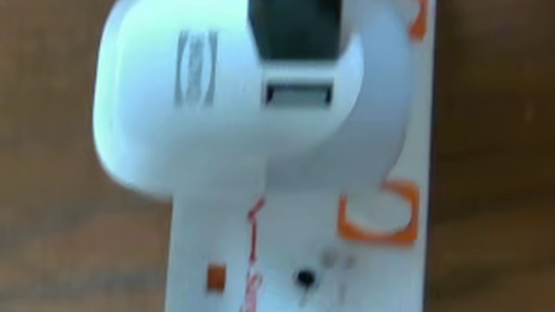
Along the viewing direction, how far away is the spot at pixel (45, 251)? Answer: 179 millimeters
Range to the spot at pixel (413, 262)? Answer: 160 millimeters
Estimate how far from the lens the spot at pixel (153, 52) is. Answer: 129 millimeters
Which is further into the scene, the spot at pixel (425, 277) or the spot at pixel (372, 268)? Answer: the spot at pixel (425, 277)
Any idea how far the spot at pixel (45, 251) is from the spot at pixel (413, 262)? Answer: 108 millimeters
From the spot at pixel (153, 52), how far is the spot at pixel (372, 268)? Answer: 76 millimeters
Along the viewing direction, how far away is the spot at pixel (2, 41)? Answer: 193 millimeters
